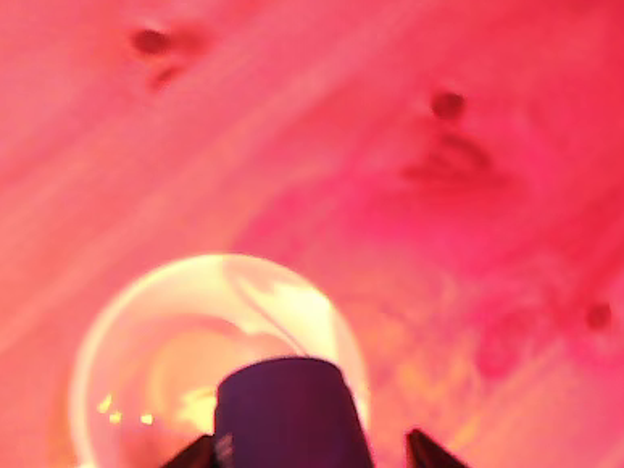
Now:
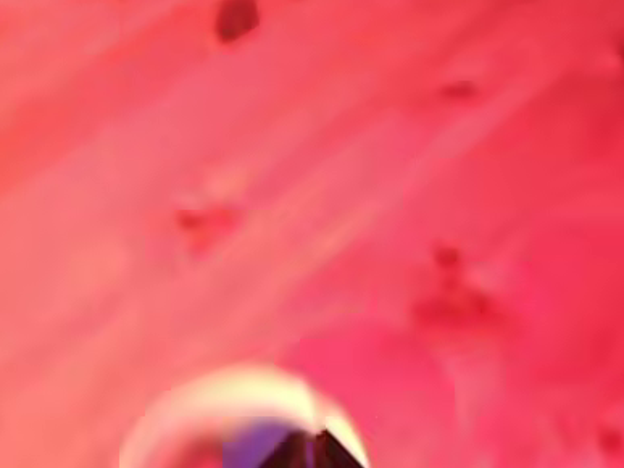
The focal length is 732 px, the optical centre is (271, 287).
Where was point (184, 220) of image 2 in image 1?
[145, 40]
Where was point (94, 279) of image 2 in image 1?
[34, 115]
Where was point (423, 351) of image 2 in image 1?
[411, 214]
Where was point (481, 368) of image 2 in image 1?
[473, 236]
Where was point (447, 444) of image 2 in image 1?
[430, 318]
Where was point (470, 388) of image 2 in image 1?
[459, 257]
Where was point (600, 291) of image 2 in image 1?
[611, 152]
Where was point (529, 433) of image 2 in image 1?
[518, 308]
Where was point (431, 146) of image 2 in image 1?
out of view
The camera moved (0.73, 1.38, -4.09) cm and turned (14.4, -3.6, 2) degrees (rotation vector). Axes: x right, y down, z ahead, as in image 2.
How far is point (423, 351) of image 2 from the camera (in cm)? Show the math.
Same point in image 1: (411, 214)
Lens distortion: small
Corrected for the turn = (411, 214) rotated by (-14.4, 3.6, -2) degrees = (461, 394)
Disparity in y = 394 − 351 = 43 px
Pixels from centre = 394 − 287 = 107 px
Depth = (focal length × move down − pixels from centre × move ahead) / disparity = (732 × 1.38 − 107 × (-4.09)) / 43 = (1010.16 − (-437.63)) / 43 = 1447.79 / 43 = 33.7 cm
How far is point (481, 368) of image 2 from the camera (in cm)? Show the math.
Same point in image 1: (473, 236)
Lens distortion: small
Corrected for the turn = (473, 236) rotated by (-14.4, 3.6, -2) degrees = (528, 414)
Disparity in x = 528 − 481 = 47 px
Pixels from centre = 528 − 271 = 257 px
Depth = (focal length × move right − pixels from centre × move ahead) / disparity = (732 × 0.73 − 257 × (-4.09)) / 47 = (534.36 − (-1051.13)) / 47 = 1585.49 / 47 = 33.7 cm
